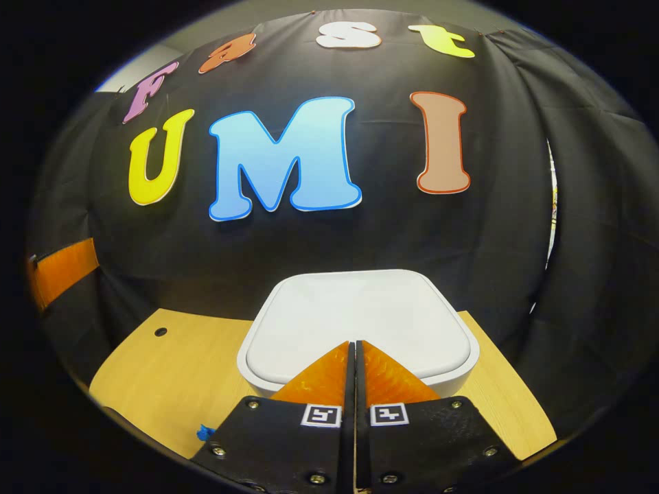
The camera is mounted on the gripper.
Depth reading at point <525, 278>? Answer in millimeters. Roughly is fine.
403 mm
distance from camera to point <263, 237>? Answer in millimeters. Roughly is fine.
478 mm
what is distance of point <208, 239> to the camera
Answer in millimeters. Roughly is fine.
490 mm
Give the 3D distance separating point <295, 223> and point <211, 121>. Answer in millimeters. Roughly is fine.
383 mm
Not the pixel distance, the real one: how far is point <208, 239> from point <525, 278>? Answer in millimeters. Roughly is fine.
835 mm
How much is the distance from point <511, 279> to point <263, 237>? Answer in millimeters. Roughly is fine.
647 mm
What's the range from the camera to point <211, 121>? Answer in millimeters. Roughly is fine.
401 mm
Is point <511, 279> less than 700 mm away from where the picture was taken? (Y/N)
Y
